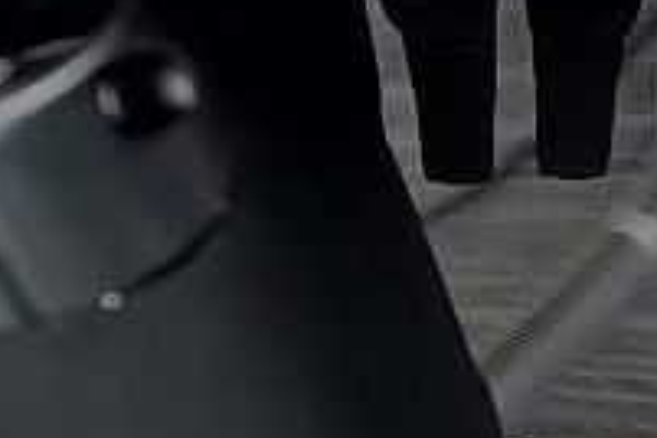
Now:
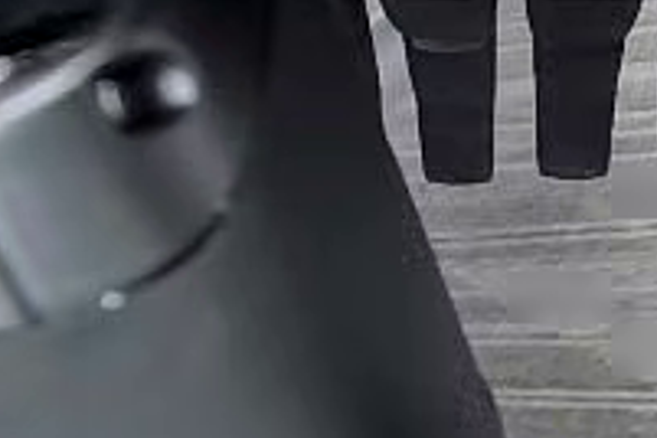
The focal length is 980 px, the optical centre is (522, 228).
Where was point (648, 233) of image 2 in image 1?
out of view
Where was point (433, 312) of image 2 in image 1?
on the gripper
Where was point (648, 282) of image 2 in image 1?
out of view
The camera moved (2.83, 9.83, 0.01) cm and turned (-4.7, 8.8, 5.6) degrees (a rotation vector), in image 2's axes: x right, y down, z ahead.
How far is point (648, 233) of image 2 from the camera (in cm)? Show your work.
Same point in image 1: out of view, so can't triangulate
Depth: about 63.6 cm
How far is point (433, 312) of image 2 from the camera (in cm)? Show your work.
Same point in image 1: it moves with the camera, so can't triangulate
Depth: about 7.0 cm
